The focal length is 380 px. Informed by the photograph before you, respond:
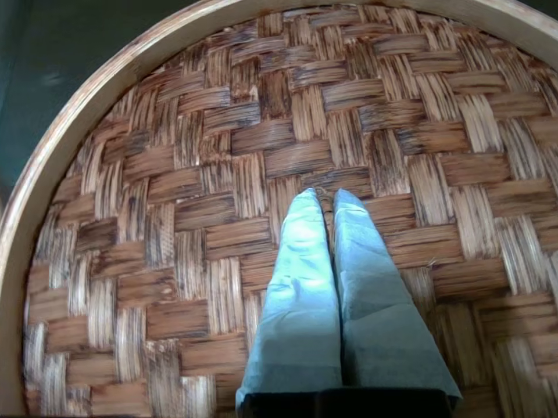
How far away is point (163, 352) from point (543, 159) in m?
0.178

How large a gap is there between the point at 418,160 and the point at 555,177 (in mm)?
55

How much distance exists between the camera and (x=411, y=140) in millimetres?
166

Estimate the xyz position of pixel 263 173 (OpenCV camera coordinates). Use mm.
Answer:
(-7, -16, 173)

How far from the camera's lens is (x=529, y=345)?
5.16 inches

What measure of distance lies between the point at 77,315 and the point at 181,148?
0.088 metres

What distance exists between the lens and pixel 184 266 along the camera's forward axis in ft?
0.540

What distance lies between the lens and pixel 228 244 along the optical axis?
16.4 centimetres

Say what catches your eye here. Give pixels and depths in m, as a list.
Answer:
- lid (383, 146): 0.168 m

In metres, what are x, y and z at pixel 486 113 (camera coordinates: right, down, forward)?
(0.093, -0.043, 0.164)

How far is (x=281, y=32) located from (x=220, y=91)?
4.7cm

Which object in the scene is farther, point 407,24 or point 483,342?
point 407,24

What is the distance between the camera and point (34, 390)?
0.519 ft

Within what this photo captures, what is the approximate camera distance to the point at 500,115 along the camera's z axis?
16.3 cm

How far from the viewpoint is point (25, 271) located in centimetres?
17.6

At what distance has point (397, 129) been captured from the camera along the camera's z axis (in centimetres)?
16.9
